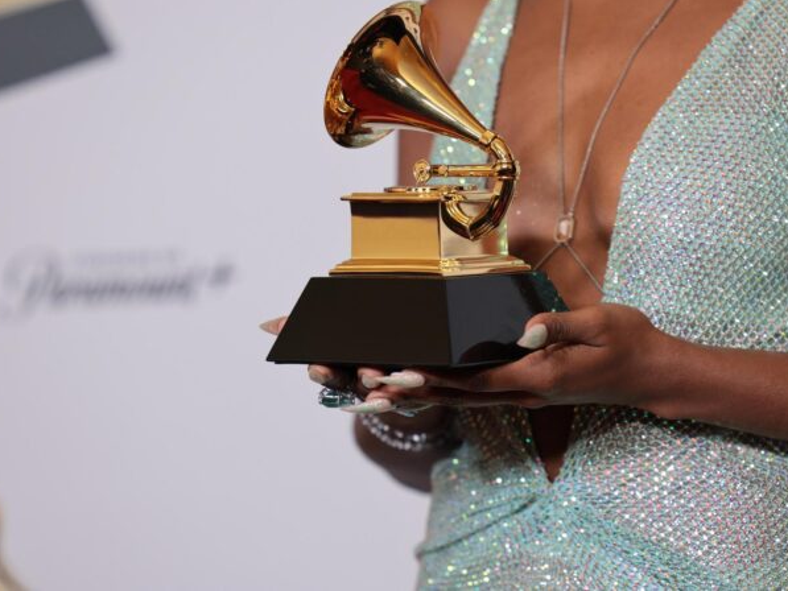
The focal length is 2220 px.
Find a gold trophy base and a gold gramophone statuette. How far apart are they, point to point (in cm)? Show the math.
Gold trophy base: pixel (421, 235), depth ≈ 139.7 cm
Gold gramophone statuette: pixel (416, 230), depth ≈ 139.7 cm
Gap in the image plane ≈ 0.5 cm
Depth gap = 139.7 - 139.7 = 0.0 cm
Straight-line distance = sqrt(gap in the image plane^2 + depth gap^2) = sqrt(0.5^2 + 0.0^2) = 0.5 cm
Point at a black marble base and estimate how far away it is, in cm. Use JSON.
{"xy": [412, 321], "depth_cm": 136.5}
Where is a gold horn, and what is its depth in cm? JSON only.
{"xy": [415, 102], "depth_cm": 143.3}
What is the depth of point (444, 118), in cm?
143.1
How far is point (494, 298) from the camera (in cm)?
138.8
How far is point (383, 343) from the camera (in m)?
1.364
